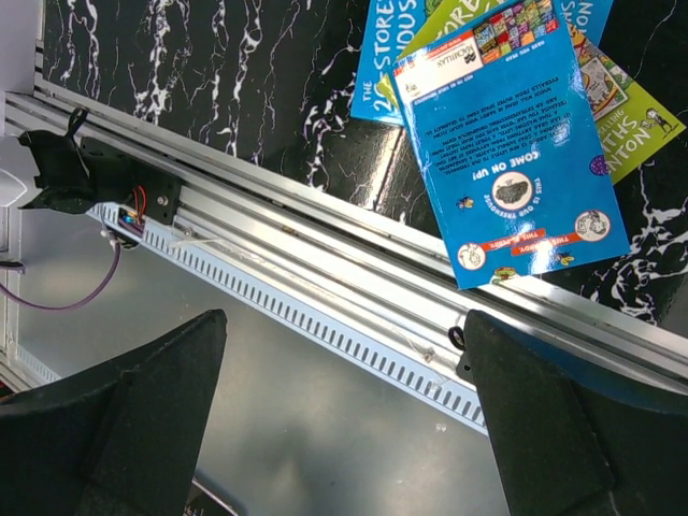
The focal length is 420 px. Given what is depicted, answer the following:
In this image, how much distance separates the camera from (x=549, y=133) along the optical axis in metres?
0.302

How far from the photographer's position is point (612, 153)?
30.5 centimetres

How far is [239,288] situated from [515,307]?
0.332 m

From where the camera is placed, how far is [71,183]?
1.589 feet

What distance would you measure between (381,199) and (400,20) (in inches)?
6.49

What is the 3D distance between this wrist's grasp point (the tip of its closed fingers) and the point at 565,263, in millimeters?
240

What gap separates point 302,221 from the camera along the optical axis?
1.613ft

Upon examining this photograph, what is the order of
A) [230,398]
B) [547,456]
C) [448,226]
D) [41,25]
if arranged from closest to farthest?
[547,456] < [448,226] < [230,398] < [41,25]

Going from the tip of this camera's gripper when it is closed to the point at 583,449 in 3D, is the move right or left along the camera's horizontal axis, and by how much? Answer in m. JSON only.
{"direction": "right", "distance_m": 0.043}

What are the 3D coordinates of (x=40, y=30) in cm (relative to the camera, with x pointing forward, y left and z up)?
(64.0, 47.3, 35.6)

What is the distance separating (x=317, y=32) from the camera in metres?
0.437

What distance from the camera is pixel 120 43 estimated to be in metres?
0.560

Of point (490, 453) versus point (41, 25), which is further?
point (41, 25)

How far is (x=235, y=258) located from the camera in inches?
21.06

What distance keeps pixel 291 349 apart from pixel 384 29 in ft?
1.203

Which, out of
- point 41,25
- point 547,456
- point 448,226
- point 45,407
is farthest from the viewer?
point 41,25

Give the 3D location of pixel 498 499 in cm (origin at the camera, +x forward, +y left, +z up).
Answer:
(44.1, -15.9, -25.0)

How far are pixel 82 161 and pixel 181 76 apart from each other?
0.160 meters

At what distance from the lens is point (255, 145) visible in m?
0.496

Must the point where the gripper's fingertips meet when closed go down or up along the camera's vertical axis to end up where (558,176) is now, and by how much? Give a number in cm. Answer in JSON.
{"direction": "up", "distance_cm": 8.2}

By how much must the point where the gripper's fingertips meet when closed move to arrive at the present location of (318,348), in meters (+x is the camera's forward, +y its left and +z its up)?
(0.357, 0.034, -0.084)

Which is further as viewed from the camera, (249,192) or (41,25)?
(41,25)

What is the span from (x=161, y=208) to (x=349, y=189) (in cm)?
28.0

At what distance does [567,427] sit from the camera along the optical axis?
7.9cm

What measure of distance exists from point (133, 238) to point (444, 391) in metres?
0.482

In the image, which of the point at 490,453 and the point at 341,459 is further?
the point at 341,459

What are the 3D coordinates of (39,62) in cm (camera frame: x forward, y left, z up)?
(65.7, 48.8, 31.5)
